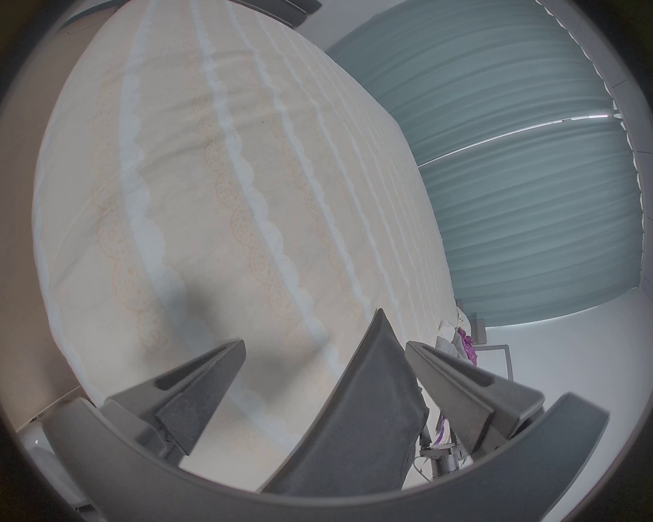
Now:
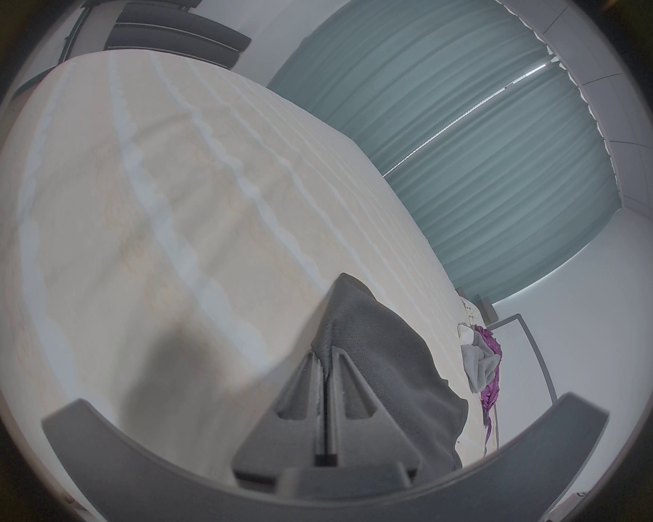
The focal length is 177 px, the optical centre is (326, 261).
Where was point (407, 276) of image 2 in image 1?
[400, 238]
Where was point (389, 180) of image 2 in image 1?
[423, 173]
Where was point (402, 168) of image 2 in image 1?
[439, 164]
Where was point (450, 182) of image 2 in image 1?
[482, 193]
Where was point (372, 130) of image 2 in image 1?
[420, 119]
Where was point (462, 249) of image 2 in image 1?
[473, 262]
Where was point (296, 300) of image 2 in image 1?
[286, 175]
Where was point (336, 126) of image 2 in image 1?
[386, 106]
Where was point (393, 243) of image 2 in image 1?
[397, 208]
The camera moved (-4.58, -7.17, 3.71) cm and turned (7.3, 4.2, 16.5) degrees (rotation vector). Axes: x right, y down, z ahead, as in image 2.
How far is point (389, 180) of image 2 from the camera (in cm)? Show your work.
Match in image 1: (423, 173)
Lens distortion: too large to triangulate
Estimated depth: about 138.2 cm
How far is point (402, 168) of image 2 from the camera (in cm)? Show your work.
Match in image 1: (439, 164)
Lens distortion: too large to triangulate
Estimated depth: about 129.9 cm
